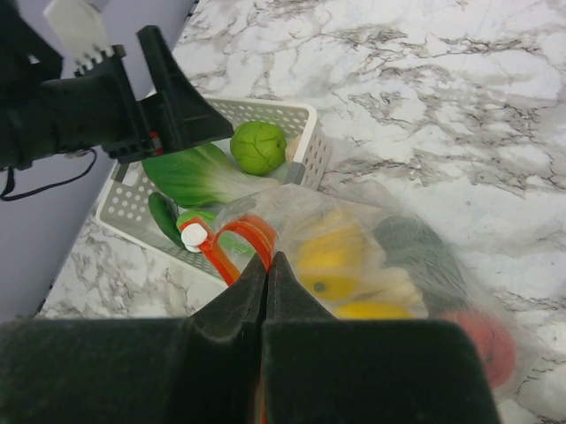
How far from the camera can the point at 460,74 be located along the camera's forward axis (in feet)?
1.259

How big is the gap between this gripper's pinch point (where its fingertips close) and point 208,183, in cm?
30.5

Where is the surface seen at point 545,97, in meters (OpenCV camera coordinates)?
(0.256, -0.114, 0.337)

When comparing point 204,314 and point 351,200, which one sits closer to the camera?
point 204,314

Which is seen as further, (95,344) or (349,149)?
(349,149)

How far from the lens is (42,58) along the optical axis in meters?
0.237

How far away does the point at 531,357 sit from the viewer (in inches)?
11.37

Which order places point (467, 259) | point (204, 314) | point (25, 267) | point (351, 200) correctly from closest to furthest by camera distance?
point (204, 314), point (467, 259), point (351, 200), point (25, 267)

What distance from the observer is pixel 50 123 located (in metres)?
0.250

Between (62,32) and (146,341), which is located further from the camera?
(62,32)

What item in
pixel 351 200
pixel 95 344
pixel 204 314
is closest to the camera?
pixel 95 344

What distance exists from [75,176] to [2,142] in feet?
1.544

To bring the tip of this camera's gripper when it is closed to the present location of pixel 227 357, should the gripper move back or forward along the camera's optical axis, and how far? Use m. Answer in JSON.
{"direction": "back", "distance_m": 0.104}

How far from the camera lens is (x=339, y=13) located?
0.491 metres

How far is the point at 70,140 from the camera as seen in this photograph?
266mm

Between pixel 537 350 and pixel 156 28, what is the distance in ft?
1.342

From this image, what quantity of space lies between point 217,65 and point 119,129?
1.113 feet

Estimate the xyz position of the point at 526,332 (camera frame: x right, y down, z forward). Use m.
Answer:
(0.208, 0.102, 0.295)

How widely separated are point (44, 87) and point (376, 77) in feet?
1.155

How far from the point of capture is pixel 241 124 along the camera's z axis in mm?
476

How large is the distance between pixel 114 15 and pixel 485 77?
61.2cm

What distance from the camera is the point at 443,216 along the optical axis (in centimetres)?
35.2

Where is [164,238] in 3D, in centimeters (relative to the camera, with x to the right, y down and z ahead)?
(-18.0, 3.6, 51.3)

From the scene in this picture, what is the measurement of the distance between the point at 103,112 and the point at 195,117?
77mm

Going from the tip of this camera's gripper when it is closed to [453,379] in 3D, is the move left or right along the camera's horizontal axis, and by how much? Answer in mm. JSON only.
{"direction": "right", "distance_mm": 21}

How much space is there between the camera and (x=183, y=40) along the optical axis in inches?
25.70

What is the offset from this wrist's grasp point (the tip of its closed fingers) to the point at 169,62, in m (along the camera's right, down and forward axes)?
(-0.090, -0.146, 0.137)
